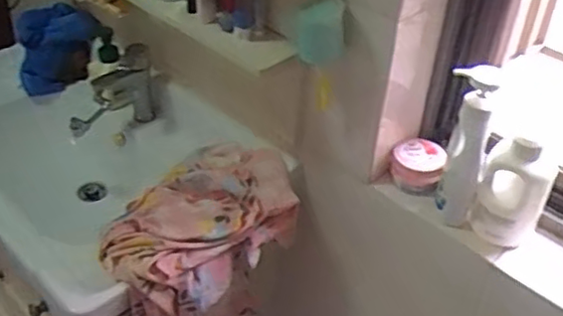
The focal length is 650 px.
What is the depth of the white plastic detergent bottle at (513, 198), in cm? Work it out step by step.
Endpoints: (531, 139), (491, 243)
Real span ~ 16.2 cm
Span in pixels = sqrt((531 - 491)**2 + (243 - 139)**2) = 111 px
Depth = focal length * real span / span in pixels = 650 * 16.2 / 111 = 94.9 cm
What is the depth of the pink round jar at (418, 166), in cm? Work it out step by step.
Endpoints: (417, 137), (417, 195)
Real span ~ 9.4 cm
Span in pixels = 195 - 137 = 58 px
Depth = focal length * real span / span in pixels = 650 * 9.4 / 58 = 105.3 cm
